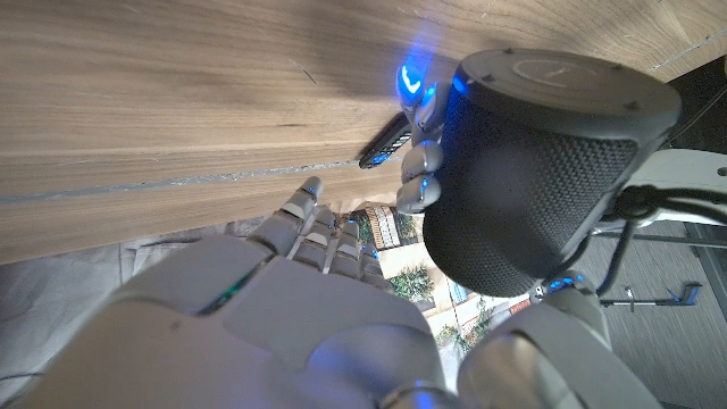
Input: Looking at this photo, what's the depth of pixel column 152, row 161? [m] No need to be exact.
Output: Approximately 0.26 m
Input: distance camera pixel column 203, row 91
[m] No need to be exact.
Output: Approximately 0.19 m
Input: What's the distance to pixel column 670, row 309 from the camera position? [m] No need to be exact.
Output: Approximately 1.47 m
